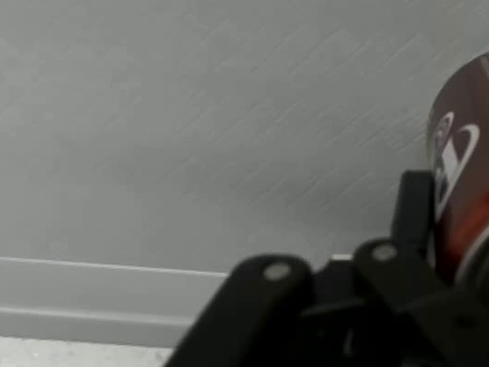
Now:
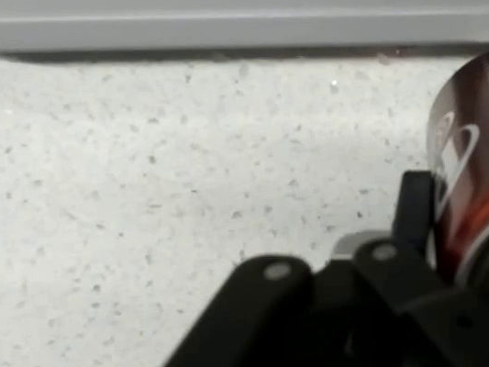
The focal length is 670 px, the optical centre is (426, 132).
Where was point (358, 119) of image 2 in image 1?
out of view
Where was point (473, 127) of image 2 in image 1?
on the gripper
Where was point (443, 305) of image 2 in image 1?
on the gripper
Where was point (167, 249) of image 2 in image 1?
out of view
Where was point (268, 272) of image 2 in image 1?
on the gripper
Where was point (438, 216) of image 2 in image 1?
on the gripper
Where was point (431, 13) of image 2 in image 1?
hidden
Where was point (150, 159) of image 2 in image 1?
out of view
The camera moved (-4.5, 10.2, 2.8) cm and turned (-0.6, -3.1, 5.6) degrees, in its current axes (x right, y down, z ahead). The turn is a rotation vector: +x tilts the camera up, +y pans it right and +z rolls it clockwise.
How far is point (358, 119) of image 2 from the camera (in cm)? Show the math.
In image 1: out of view, so can't triangulate
Depth by eye ~ 22.5 cm
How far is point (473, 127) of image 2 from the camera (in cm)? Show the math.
In image 1: it moves with the camera, so can't triangulate
Depth by eye ~ 15.9 cm
